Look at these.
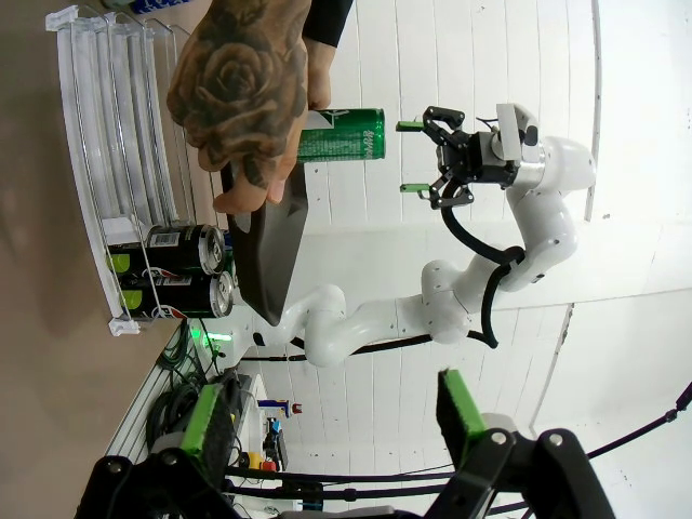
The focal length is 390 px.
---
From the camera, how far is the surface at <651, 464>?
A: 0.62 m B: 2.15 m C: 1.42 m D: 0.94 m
B

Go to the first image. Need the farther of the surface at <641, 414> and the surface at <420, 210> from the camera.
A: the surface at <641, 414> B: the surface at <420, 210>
A

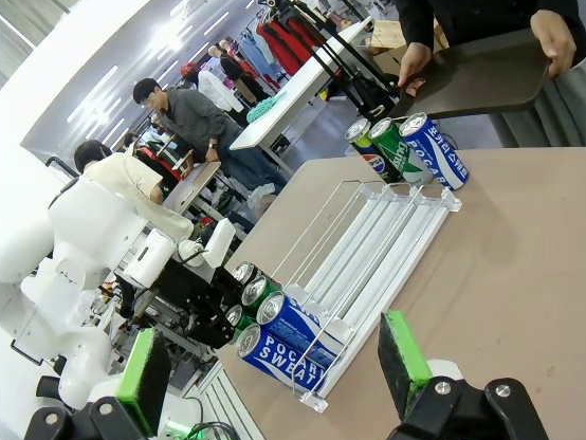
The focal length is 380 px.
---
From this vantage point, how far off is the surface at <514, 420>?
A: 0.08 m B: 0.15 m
A

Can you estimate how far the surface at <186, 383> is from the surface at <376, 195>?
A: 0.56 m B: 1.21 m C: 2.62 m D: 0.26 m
C

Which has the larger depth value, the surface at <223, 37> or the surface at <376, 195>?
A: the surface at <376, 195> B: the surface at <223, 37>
B

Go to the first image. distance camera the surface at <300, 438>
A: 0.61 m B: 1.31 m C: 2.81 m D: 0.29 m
C

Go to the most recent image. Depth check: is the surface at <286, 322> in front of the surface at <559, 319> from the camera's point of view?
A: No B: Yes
A

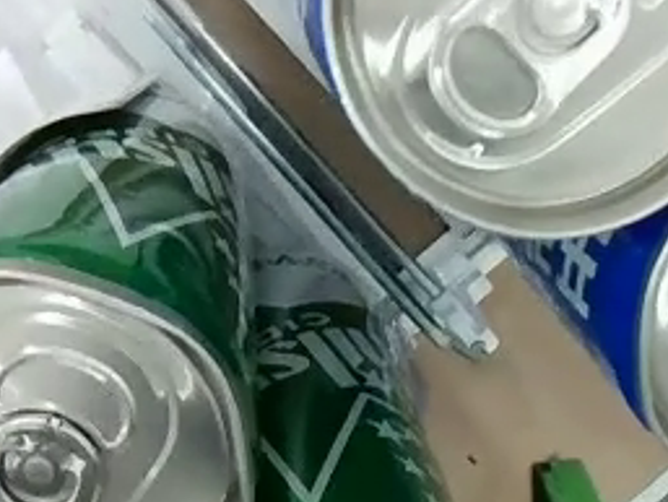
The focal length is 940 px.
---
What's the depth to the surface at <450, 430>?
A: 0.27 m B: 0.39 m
A

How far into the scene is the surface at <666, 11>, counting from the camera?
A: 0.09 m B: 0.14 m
A

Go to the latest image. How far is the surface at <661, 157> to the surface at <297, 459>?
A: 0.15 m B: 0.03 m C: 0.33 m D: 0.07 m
D

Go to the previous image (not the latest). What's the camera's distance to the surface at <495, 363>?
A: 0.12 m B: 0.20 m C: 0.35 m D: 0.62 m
C

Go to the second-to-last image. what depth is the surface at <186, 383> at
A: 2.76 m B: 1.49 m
A

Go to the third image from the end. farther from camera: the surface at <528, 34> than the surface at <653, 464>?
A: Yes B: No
B

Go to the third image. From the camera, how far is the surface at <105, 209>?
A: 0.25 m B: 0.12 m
B

